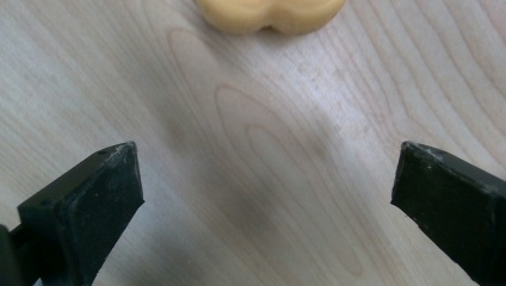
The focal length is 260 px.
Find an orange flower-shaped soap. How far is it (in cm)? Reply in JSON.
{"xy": [296, 17], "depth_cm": 8.8}
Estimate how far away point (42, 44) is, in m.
0.101
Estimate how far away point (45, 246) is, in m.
0.055
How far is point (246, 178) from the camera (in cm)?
12.3
